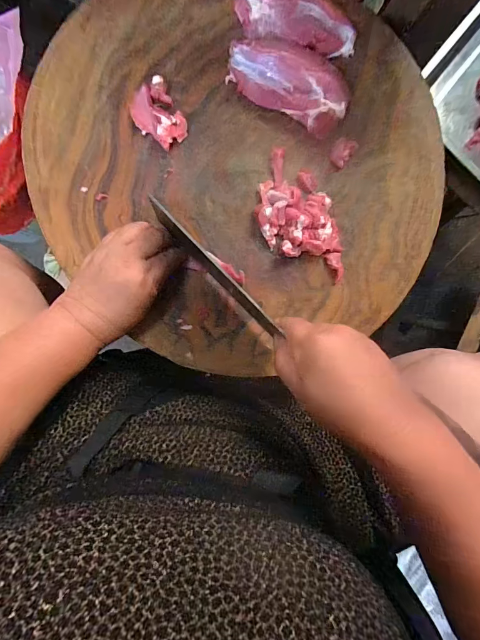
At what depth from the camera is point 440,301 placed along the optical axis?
30.47 inches

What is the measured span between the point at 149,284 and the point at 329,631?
0.269 meters

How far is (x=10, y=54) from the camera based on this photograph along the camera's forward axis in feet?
1.324

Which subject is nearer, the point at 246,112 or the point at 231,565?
the point at 231,565

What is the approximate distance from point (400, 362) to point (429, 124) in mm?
296

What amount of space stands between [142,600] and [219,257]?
11.96 inches

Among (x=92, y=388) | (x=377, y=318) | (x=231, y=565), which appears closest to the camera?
(x=231, y=565)

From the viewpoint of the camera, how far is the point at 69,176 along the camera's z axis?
36.7 cm

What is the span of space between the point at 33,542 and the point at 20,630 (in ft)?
0.118

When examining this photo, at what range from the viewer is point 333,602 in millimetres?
185

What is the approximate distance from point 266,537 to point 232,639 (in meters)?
0.051

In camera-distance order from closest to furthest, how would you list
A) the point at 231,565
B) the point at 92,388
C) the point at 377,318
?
the point at 231,565 → the point at 92,388 → the point at 377,318

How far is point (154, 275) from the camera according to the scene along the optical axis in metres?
0.322

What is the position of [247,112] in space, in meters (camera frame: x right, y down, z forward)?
(0.009, -0.236, 0.399)

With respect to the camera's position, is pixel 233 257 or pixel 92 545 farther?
pixel 233 257

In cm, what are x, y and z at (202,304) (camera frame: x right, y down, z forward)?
(-4.2, -1.8, 39.3)

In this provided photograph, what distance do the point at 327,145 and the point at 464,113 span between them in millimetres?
287

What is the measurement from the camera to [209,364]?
39.0cm

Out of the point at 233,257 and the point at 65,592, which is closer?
the point at 65,592

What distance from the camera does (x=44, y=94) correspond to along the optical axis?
358 millimetres

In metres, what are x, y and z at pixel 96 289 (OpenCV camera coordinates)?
(-0.127, -0.027, 0.311)

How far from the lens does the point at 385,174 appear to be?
0.417 metres

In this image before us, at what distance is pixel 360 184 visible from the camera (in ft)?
1.352
